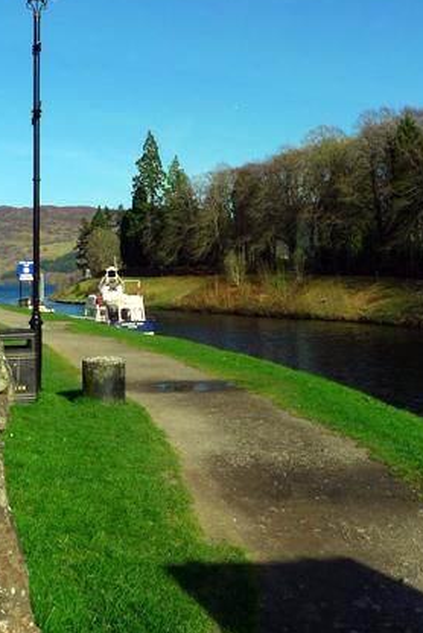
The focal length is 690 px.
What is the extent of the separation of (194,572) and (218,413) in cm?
698

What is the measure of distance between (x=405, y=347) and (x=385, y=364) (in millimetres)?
5976

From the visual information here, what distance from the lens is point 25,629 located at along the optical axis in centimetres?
341

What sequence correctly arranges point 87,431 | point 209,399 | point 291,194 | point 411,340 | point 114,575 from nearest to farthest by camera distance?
point 114,575 < point 87,431 < point 209,399 < point 411,340 < point 291,194

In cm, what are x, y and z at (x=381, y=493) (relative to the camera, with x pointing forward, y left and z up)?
(829, -196, -204)

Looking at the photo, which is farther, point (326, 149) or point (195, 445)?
point (326, 149)

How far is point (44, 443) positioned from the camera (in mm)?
9295

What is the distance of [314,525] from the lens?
283 inches

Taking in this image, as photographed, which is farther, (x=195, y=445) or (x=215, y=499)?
(x=195, y=445)

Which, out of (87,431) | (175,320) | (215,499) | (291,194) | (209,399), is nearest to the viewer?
(215,499)

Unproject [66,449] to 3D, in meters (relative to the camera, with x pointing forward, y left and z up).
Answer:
(9.17, 1.90, -1.72)

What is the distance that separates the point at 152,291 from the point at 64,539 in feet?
226

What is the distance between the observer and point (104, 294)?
44.3 m

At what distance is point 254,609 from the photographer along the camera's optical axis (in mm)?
5274

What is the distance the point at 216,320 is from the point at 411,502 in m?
45.7

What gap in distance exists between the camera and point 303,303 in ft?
181

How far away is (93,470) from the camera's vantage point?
831cm

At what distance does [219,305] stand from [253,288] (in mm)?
3521

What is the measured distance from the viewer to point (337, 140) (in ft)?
207

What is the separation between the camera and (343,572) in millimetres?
6081

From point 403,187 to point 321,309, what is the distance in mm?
11582

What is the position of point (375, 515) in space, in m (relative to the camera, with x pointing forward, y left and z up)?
(7.57, -1.72, -2.08)

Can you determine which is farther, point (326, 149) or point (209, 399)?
point (326, 149)
